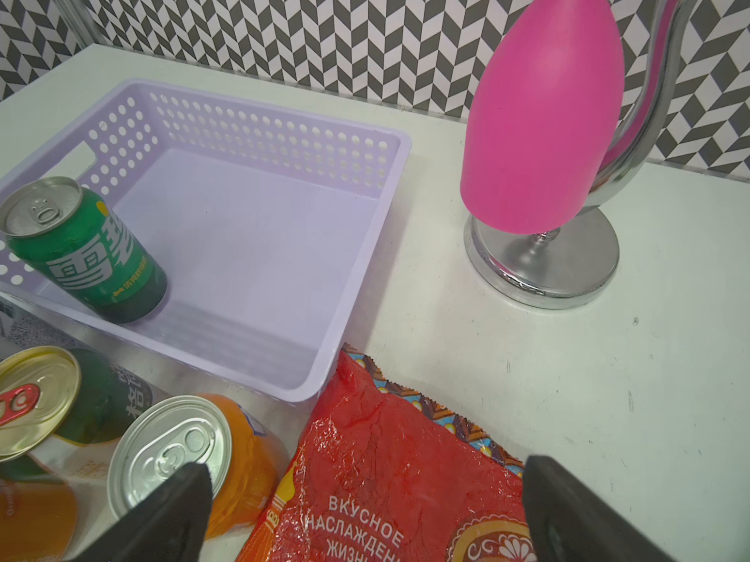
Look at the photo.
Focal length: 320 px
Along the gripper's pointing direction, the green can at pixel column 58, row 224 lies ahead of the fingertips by 149 mm.
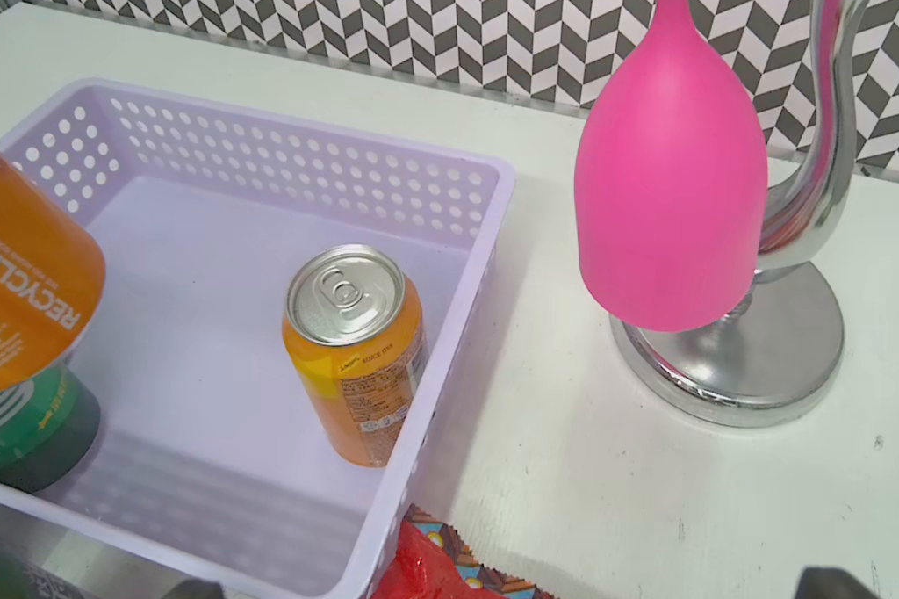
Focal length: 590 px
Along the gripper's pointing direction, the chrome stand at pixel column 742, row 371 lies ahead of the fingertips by 223 mm.
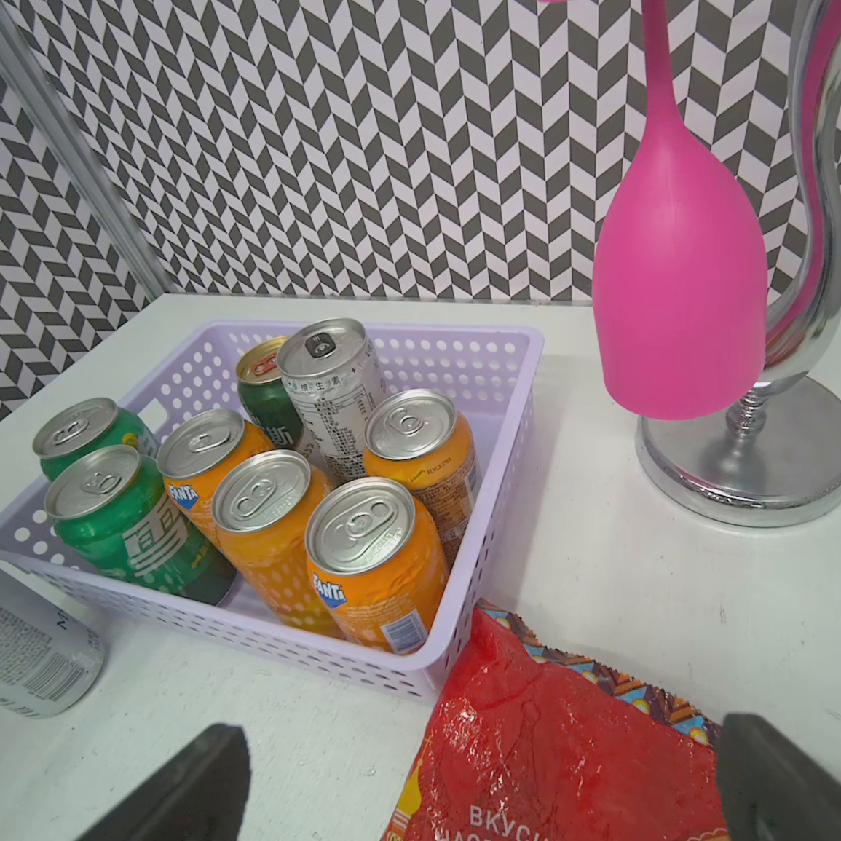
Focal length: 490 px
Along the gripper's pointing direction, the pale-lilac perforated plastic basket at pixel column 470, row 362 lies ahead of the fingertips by 322 mm.
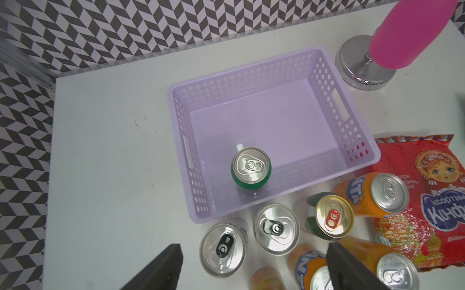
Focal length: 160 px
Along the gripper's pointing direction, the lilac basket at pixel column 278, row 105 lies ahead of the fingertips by 348 mm.
